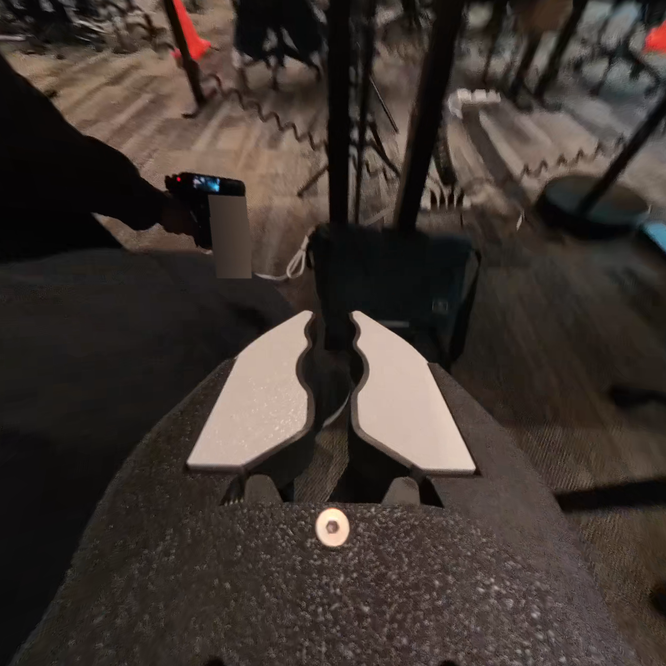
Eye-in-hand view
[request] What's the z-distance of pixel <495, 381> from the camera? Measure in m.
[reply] 0.77 metres.
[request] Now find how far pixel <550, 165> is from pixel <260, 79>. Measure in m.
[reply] 2.34 metres.
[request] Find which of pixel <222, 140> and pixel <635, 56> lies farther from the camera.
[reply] Pixel <635, 56>.
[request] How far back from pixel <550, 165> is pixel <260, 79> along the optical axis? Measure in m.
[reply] 0.93 metres.
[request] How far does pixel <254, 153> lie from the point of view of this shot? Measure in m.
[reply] 1.60 metres.
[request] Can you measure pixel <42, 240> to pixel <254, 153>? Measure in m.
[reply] 1.52 metres.
